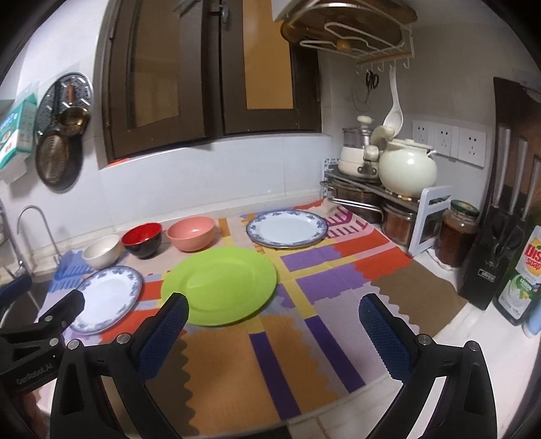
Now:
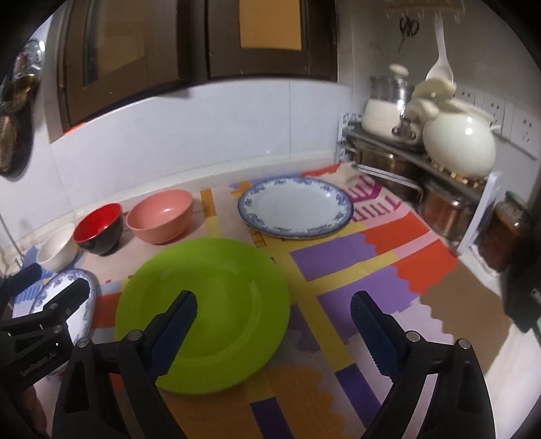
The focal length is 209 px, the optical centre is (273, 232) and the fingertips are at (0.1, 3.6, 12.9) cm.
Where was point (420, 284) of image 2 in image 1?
[372, 274]
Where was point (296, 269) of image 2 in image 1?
[283, 265]
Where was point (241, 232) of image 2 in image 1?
[248, 245]
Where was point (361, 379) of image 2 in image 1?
[322, 324]
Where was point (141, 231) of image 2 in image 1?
[178, 240]
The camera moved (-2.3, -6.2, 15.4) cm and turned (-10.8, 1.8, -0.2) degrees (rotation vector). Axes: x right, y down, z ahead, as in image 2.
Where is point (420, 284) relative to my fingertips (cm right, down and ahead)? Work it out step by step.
Same point in image 1: (372, 274)
Lens distortion: too large to triangulate
Depth by eye ≈ 23.6 cm
Right of the camera ≈ 20.9 cm
Down from the camera ≈ 7.5 cm
From the fingertips = (right, down, depth) - fingertips = (20.9, 7.5, 23.6) - (0.1, 3.6, 12.9) = (20.8, 3.9, 10.7) cm
Between the fingers? no
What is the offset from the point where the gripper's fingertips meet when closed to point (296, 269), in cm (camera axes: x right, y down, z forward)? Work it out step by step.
Same point in image 1: (283, 265)
Lens distortion: small
Without the rotation = (283, 265) rotated by (10.8, -1.8, 0.2) degrees = (276, 225)
Disparity in y = 225 - 269 = -44 px
Pixels from centre = 225 - 232 = -7 px
Depth = (focal length · move down - pixels from centre · move ahead) / disparity = (209 · (-6.2) - (-7) · 15.4) / (-44) = (-1295.8 - (-107.8)) / (-44) = -1188 / (-44) = 27.0 cm
Right of the camera = (x - centre x) · depth / focal length = (296 - 273) · 27.0 / 209 = 3.0 cm
Down from the camera = (y - centre y) · depth / focal length = (269 - 232) · 27.0 / 209 = 4.8 cm
From the fingertips = (right, down, depth) - fingertips = (3.0, 4.8, 27.0) - (0.1, 3.6, 12.9) = (2.9, 1.2, 14.1) cm
Between the fingers? no
